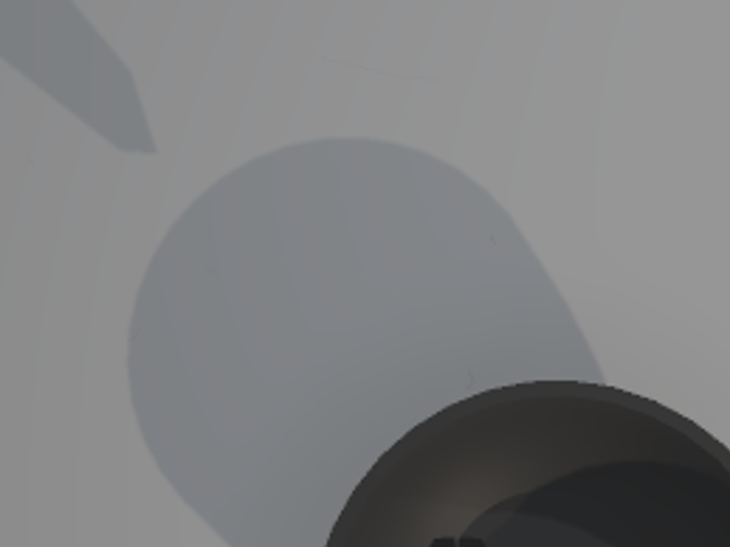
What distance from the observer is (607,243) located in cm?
18.8

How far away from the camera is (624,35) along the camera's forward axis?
0.197 m

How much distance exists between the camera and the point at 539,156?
0.639ft

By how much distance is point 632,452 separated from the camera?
0.533ft

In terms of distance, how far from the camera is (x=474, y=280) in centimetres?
19.1

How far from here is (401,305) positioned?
7.59 inches
